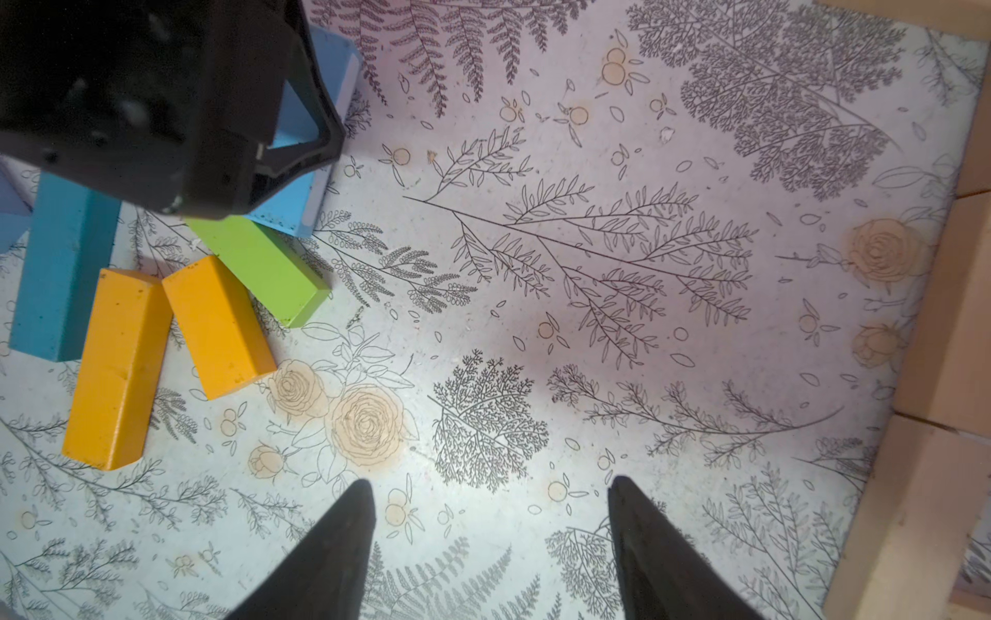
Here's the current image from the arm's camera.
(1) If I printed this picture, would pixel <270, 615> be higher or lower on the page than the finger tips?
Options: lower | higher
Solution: lower
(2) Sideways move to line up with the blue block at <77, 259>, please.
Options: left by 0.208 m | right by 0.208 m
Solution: left by 0.208 m
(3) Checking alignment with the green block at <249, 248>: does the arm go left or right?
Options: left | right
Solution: left
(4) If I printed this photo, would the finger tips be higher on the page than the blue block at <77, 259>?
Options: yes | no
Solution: no
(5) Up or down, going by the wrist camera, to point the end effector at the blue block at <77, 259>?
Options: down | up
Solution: up
